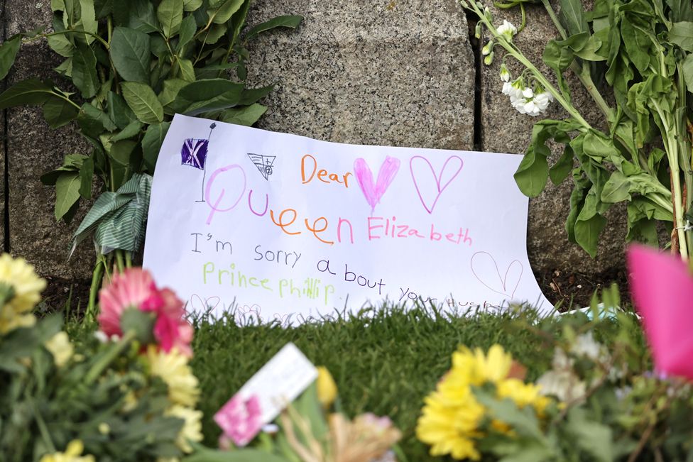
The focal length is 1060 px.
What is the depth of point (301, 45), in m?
0.96
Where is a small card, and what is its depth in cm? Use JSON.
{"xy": [265, 394], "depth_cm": 59.9}
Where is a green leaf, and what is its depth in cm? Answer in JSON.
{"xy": [589, 223], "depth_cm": 91.5}
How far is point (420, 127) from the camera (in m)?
0.98
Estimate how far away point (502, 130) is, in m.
0.99
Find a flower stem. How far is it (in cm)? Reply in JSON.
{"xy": [94, 289], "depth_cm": 90.5}
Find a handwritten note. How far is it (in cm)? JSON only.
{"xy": [331, 226], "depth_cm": 94.5}
